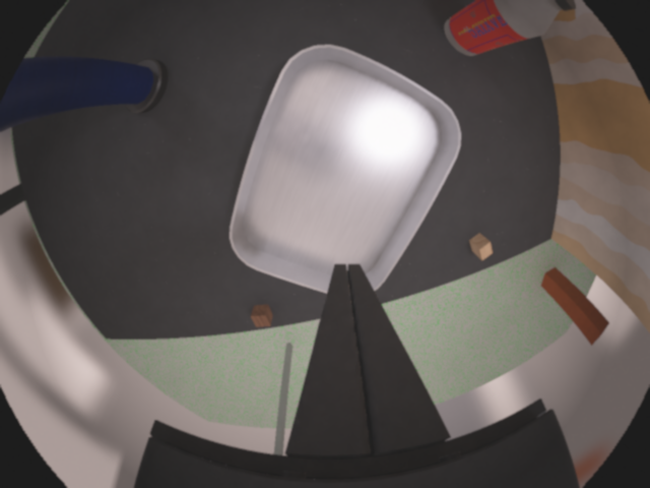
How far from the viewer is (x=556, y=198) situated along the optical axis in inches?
11.42

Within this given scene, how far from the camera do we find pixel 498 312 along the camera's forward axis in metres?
1.798

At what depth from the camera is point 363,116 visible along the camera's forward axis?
0.246m

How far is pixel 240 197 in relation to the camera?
9.96 inches

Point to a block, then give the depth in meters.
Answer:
(261, 315), 0.370 meters

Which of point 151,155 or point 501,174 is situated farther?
point 501,174

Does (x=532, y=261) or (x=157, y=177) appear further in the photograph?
(x=532, y=261)

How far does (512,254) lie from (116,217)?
83.3 cm

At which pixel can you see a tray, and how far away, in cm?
[340,169], 28.0 cm

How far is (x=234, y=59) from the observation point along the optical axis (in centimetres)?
20.3

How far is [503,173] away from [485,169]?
0.044 m

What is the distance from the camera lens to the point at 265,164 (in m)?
0.275

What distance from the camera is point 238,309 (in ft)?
1.326

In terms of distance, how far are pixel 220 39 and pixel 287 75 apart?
133mm

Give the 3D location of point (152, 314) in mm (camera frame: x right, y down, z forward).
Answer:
(-446, 183, 428)

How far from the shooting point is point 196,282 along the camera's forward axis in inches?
14.65

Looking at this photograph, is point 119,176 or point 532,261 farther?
point 532,261

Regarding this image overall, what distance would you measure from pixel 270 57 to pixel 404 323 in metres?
1.964

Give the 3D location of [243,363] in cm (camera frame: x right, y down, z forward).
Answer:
(-89.6, 130.8, 205.7)
